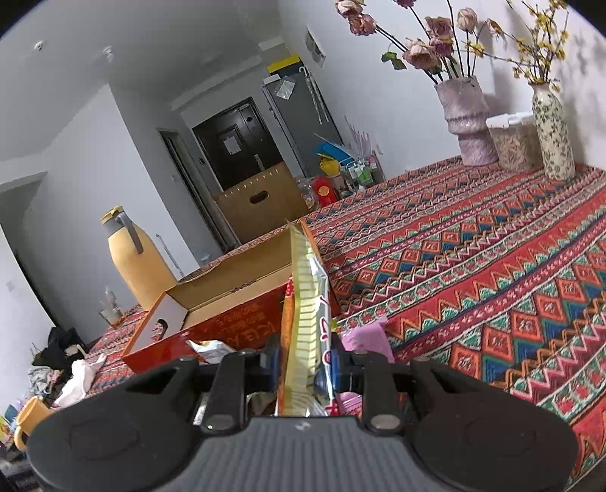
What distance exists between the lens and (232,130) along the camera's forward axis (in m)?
4.354

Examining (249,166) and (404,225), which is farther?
(249,166)

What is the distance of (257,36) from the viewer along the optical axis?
8.748 ft

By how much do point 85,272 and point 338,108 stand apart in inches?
139.02

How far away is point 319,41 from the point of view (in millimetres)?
1621

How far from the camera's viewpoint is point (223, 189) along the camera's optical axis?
4.756 meters

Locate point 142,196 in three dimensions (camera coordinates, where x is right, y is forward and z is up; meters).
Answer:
(-1.720, 2.566, 0.811)

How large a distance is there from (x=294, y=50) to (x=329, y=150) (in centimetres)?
147.9

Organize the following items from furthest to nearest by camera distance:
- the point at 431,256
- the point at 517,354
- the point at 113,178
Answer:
1. the point at 113,178
2. the point at 431,256
3. the point at 517,354

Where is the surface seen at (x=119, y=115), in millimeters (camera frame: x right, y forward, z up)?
(-1965, 2157, 1669)

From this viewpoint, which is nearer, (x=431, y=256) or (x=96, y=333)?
(x=431, y=256)

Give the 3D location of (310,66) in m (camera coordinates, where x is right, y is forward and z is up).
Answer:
(0.064, 2.333, 2.131)

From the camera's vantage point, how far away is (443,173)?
656 mm

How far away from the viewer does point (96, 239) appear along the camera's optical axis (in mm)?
2673

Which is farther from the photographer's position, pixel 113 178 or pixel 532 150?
pixel 113 178

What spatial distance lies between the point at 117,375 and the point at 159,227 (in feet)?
8.700

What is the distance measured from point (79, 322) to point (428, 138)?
4547 millimetres

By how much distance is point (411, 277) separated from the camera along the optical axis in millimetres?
342

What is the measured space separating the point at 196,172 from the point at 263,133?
1.429 meters

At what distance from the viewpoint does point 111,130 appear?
7.238 feet

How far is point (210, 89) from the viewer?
3.895m

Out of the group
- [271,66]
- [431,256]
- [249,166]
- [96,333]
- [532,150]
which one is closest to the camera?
[431,256]

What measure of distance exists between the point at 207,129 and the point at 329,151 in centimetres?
288.7
